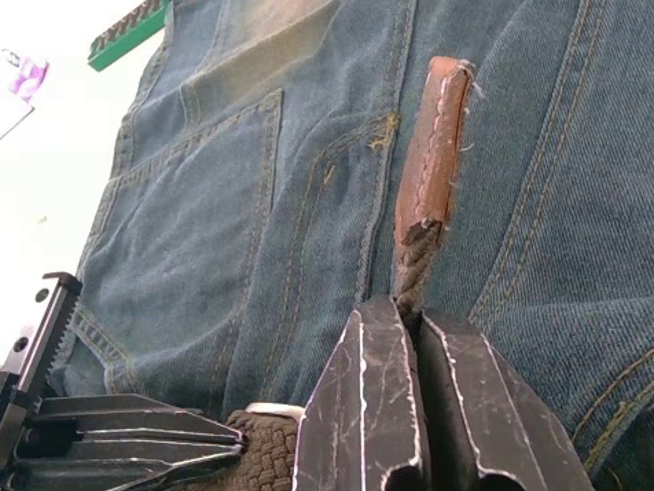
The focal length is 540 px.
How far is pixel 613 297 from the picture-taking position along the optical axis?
0.478ft

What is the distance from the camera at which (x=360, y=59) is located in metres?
0.27

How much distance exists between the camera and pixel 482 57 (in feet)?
0.73

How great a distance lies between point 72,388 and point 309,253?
0.497 ft

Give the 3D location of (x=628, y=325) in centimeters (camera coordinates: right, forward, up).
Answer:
(7.3, 12.4, -1.9)

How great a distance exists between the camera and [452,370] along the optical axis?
0.233 ft

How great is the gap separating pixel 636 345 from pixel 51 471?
0.17 meters

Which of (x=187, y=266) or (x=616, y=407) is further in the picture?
(x=187, y=266)

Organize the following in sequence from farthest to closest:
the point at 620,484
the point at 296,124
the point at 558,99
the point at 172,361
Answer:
the point at 296,124
the point at 172,361
the point at 558,99
the point at 620,484

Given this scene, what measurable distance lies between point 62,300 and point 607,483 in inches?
7.36

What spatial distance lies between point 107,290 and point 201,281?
7.9 centimetres

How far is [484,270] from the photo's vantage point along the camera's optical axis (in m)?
0.17

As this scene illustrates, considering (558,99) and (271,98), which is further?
(271,98)

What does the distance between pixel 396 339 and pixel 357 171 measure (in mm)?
162

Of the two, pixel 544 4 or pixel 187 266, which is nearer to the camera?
pixel 544 4

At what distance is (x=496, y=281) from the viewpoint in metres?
0.17

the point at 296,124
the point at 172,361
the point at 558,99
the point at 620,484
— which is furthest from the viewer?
the point at 296,124

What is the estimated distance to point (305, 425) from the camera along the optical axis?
6.8cm

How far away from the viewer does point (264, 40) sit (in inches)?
13.82

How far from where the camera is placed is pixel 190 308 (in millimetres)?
270

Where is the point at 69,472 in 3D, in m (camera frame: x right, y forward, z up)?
(-0.080, 0.172, -0.070)

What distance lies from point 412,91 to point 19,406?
0.19 m

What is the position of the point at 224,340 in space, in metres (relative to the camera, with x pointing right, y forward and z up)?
(-0.043, 0.233, -0.041)
